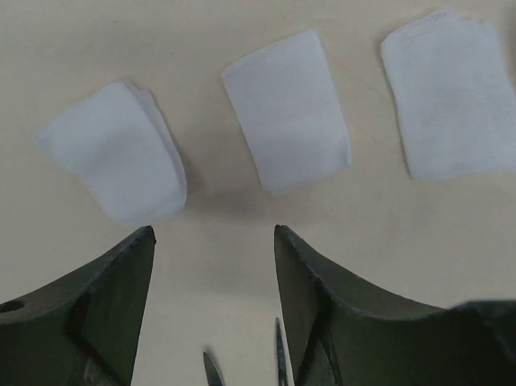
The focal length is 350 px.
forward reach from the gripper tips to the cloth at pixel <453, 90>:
4.8cm
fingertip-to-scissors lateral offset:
left by 0.6cm
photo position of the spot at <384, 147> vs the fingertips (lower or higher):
higher
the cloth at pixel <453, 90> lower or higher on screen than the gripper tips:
higher
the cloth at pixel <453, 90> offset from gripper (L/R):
right by 10.6cm
